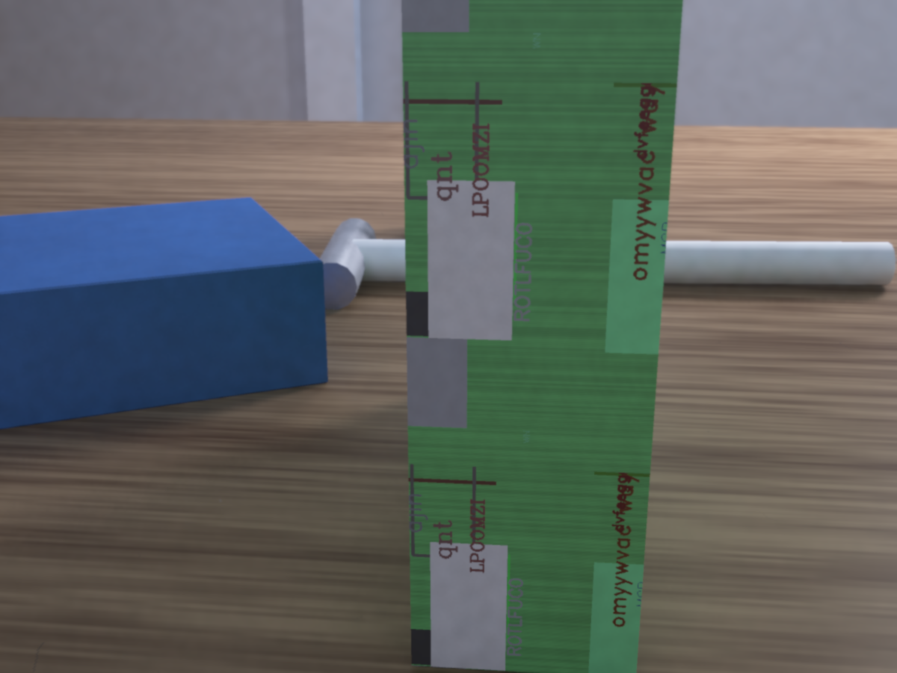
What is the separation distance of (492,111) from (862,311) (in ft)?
1.325

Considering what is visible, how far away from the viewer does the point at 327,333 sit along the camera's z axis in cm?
52.8

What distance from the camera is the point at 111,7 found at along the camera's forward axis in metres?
3.183

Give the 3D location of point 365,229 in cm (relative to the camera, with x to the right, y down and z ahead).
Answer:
(-5.2, -6.7, 64.6)

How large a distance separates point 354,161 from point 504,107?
32.52 inches

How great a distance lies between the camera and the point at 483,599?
26.2 cm

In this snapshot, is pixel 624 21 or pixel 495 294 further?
pixel 495 294

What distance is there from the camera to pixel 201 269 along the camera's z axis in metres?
0.430

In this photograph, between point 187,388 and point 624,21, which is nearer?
point 624,21

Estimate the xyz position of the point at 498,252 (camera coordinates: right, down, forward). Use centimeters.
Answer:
(1.1, -1.9, 23.2)

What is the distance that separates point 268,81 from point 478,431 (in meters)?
3.075

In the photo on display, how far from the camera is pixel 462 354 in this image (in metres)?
0.241

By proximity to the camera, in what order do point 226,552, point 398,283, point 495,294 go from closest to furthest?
point 495,294
point 226,552
point 398,283

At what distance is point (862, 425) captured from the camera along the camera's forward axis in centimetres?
41.8

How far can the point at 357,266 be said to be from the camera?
0.577 m

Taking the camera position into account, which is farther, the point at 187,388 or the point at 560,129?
the point at 187,388

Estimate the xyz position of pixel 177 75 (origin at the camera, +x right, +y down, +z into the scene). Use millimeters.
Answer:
(-843, -813, 3212)

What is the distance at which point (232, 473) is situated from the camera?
378 millimetres

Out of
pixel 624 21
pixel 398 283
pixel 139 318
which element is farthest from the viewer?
pixel 398 283

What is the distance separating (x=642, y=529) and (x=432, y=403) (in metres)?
0.060

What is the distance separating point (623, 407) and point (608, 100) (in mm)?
71

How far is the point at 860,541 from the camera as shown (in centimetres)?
33.1

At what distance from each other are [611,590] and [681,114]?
2.861 meters
